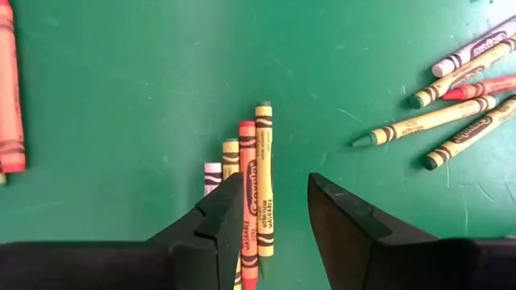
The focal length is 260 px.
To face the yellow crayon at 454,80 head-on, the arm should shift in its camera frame up.
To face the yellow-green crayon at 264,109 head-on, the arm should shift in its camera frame up.
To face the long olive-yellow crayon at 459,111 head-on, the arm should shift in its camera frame up.
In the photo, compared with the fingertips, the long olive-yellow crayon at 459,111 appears higher.
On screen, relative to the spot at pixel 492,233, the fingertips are higher.
